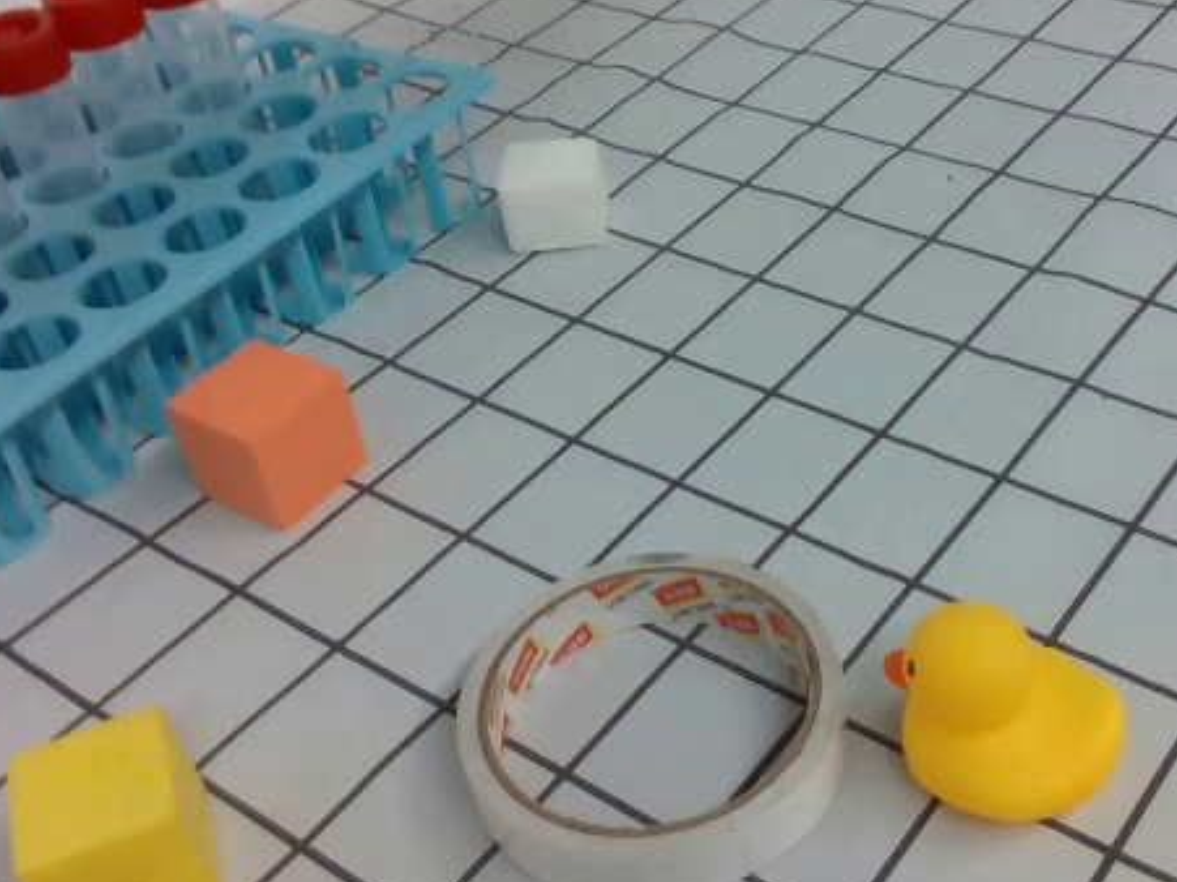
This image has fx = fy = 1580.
> Edge to edge, how wide is the yellow duck? Use inches.
2.1
> Straight-line distance, the white cube @ [554, 181] to the yellow duck @ [1011, 724]? Use inches.
11.2
> I'm curious how wide the white cube is. Use inches.
1.5
